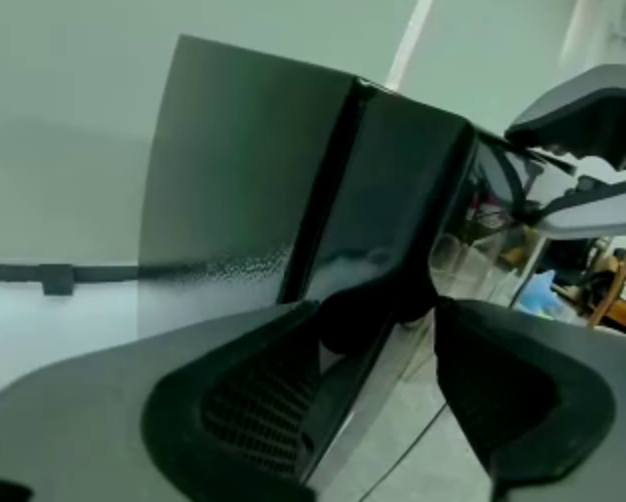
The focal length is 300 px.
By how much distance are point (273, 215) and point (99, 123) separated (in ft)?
2.004

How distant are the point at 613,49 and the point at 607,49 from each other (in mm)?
189

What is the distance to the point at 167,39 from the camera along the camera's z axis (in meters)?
0.474

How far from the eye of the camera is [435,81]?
3.060ft

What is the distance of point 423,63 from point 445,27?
16.9cm

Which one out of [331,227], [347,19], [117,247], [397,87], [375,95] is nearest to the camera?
[375,95]

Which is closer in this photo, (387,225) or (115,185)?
(387,225)

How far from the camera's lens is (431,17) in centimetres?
73.3

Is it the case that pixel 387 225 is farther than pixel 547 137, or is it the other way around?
pixel 547 137

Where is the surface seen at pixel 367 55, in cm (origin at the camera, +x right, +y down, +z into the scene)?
(14.1, -54.8, 72.2)

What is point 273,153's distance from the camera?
117 millimetres

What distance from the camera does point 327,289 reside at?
11.4 cm

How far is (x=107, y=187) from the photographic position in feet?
2.015

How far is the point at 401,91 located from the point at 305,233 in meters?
0.968

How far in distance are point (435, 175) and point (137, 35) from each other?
0.635 meters

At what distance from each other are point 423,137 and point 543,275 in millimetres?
2095

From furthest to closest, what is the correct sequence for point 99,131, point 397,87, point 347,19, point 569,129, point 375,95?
point 397,87 > point 347,19 > point 99,131 > point 569,129 > point 375,95

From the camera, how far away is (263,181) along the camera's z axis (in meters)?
0.124

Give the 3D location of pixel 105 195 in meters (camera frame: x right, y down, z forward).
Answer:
(-0.462, -0.095, 0.623)

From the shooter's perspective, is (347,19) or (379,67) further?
(379,67)

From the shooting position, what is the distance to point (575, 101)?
131mm

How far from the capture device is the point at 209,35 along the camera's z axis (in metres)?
0.507

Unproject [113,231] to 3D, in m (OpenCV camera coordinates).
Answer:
(-0.474, -0.022, 0.689)
